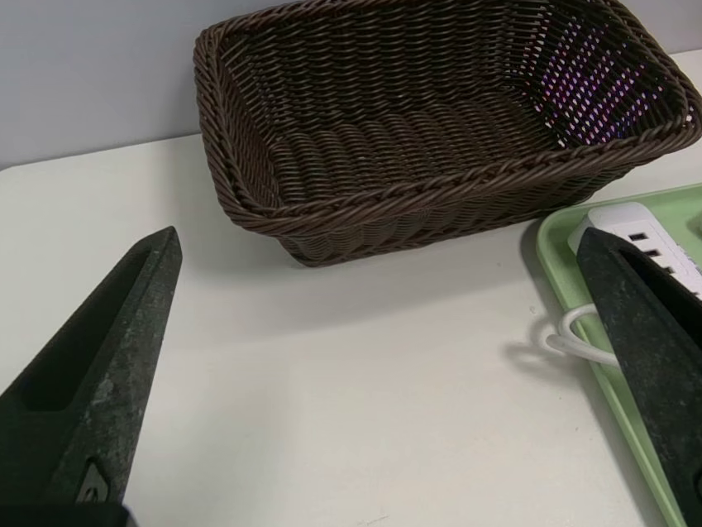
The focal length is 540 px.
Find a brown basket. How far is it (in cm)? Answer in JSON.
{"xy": [427, 109], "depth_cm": 45.8}
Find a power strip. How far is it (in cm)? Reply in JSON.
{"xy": [625, 221], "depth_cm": 34.8}
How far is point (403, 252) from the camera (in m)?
0.388
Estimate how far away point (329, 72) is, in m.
0.424
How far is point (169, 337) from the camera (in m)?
0.363
